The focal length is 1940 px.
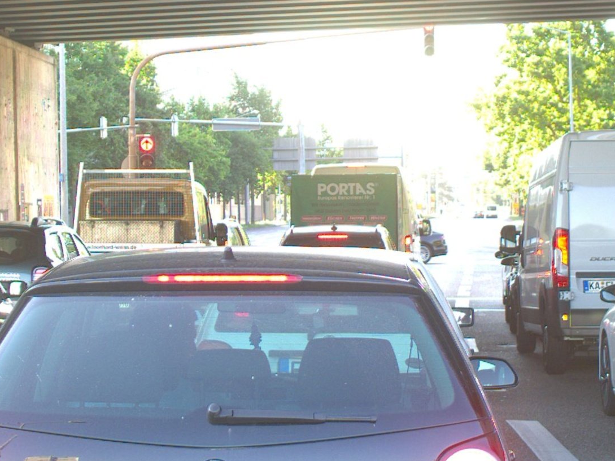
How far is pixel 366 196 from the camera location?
29.0 meters

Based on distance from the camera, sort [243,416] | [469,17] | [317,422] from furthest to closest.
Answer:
[469,17], [243,416], [317,422]

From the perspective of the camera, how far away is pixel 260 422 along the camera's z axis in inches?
183

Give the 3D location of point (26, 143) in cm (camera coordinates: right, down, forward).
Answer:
(-498, -153, 3422)

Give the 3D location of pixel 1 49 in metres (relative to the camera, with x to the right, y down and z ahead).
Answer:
(-5.13, -3.02, 32.39)

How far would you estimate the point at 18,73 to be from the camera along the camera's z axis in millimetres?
33653

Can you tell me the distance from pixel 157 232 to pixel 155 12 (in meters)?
6.51

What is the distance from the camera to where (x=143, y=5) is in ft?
107

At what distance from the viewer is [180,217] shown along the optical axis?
29278 millimetres

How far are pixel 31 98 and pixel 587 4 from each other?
393 inches

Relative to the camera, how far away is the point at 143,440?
184 inches

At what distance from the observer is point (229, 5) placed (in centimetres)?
3235

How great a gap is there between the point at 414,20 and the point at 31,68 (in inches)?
276

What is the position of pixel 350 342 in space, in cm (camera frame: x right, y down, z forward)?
(11, 28, 480)

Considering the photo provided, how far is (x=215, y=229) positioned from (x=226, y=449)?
24.5 metres

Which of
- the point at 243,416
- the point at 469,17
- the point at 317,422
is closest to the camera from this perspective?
the point at 317,422

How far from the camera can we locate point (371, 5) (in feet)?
107

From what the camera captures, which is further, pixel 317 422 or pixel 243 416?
pixel 243 416

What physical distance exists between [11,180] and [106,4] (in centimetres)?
359

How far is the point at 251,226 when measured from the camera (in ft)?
124

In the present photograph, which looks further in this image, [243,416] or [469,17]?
[469,17]

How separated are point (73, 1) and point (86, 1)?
0.47 metres
